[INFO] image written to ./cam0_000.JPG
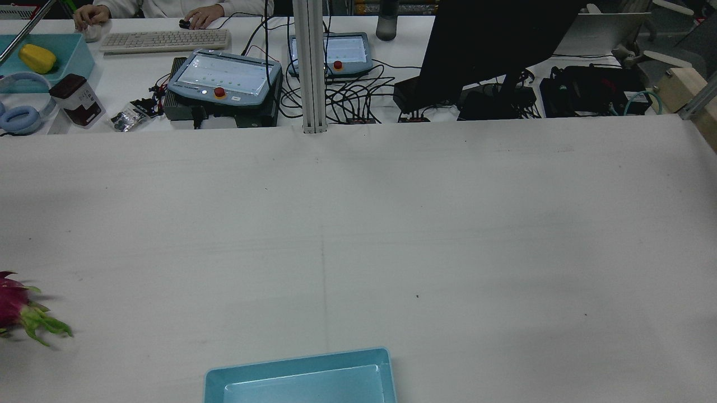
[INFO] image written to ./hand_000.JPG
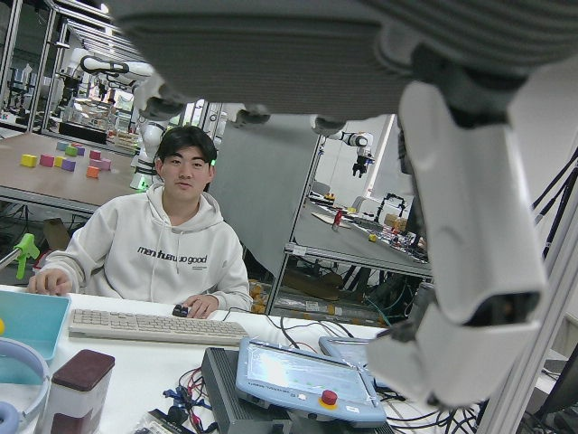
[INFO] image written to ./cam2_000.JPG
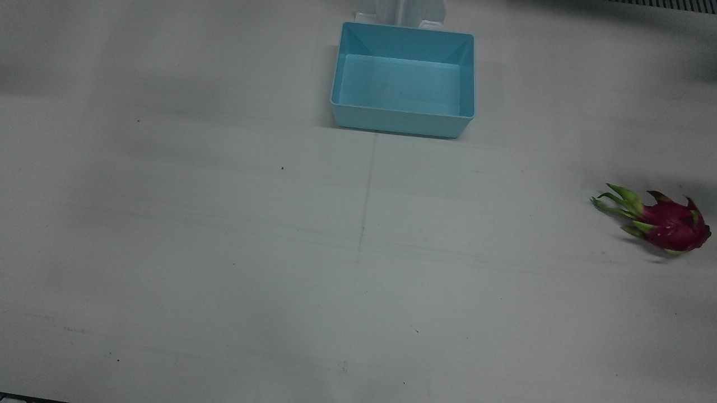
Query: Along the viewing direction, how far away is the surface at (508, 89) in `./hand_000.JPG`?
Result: 3.0 in
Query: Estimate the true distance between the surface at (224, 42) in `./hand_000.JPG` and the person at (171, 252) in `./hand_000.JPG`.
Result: 55.4 in
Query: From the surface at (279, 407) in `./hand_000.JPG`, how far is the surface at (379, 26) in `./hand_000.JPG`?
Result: 31.6 in
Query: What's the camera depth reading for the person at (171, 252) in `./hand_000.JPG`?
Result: 56.2 in
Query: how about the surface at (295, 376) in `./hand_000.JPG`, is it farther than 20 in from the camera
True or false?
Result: true
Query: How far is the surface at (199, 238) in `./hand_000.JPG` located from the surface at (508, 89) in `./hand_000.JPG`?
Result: 57.4 in
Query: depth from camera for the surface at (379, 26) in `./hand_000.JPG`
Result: 3.2 in
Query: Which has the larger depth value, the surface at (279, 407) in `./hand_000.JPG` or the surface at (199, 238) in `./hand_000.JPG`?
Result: the surface at (199, 238) in `./hand_000.JPG`
